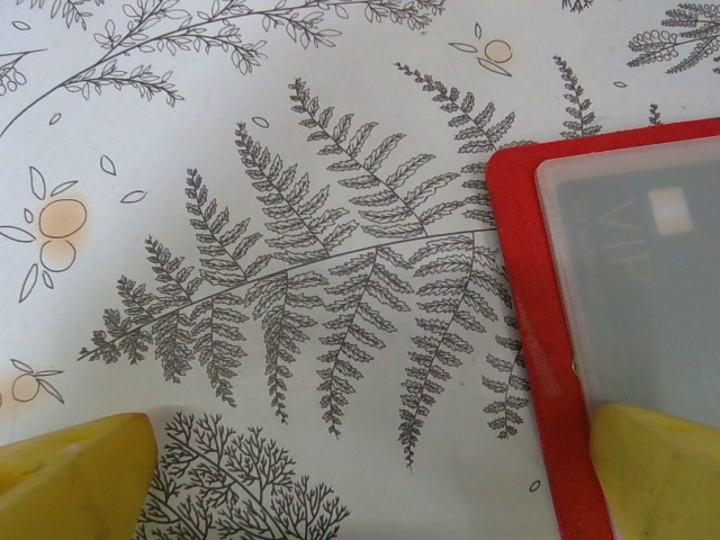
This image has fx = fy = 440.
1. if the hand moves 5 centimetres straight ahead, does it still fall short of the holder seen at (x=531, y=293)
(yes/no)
no
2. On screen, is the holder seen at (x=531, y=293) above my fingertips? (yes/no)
yes
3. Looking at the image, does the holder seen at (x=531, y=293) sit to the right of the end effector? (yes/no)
yes
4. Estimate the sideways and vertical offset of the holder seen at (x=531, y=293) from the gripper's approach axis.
right: 3.8 centimetres, up: 2.2 centimetres
